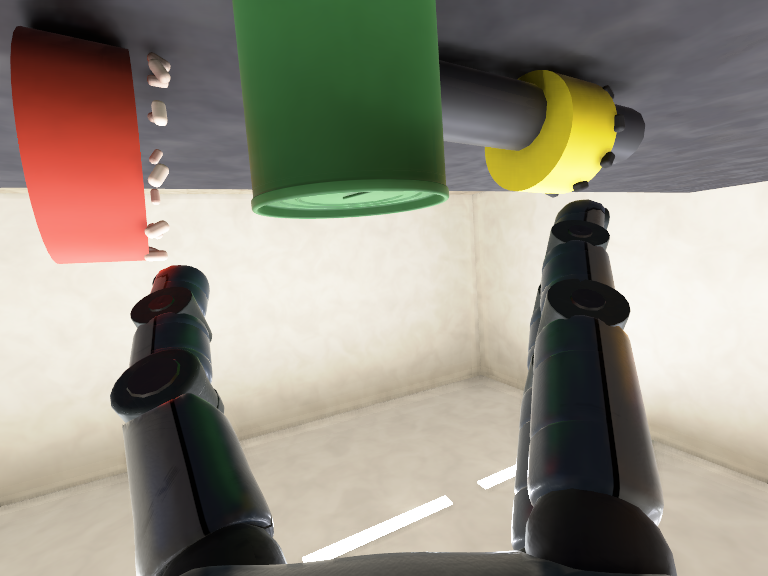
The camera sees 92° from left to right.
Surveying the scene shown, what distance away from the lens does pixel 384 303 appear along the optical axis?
594.0 centimetres

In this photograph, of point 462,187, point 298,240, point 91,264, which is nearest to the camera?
point 462,187

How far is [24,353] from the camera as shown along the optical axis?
13.162 feet

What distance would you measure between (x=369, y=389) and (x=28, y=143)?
6.00 m

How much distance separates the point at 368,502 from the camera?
11.839ft

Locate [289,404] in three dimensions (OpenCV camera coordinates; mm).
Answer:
(-1354, 1670, 5336)

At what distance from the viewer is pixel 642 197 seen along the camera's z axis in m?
4.14

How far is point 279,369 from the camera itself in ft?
17.21

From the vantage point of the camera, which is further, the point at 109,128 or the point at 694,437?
the point at 694,437

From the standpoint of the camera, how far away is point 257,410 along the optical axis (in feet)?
16.86

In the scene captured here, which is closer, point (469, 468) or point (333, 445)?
point (469, 468)

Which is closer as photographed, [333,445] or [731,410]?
[731,410]

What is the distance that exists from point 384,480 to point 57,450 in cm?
368.6

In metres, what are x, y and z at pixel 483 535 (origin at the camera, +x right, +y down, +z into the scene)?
(0.826, 2.055, 3.091)

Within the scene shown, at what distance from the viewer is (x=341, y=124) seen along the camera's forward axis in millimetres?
95

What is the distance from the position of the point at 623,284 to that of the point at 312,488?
4218mm

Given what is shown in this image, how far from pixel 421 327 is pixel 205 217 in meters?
3.64

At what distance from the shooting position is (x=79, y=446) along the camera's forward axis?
4268 mm

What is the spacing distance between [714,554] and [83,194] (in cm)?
416.1

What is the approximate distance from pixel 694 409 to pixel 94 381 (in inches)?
260.74

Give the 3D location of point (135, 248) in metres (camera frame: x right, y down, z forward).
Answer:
(-0.115, -0.018, 0.173)

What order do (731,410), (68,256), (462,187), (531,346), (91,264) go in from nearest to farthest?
(531,346), (68,256), (462,187), (731,410), (91,264)

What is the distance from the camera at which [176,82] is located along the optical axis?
0.21 meters
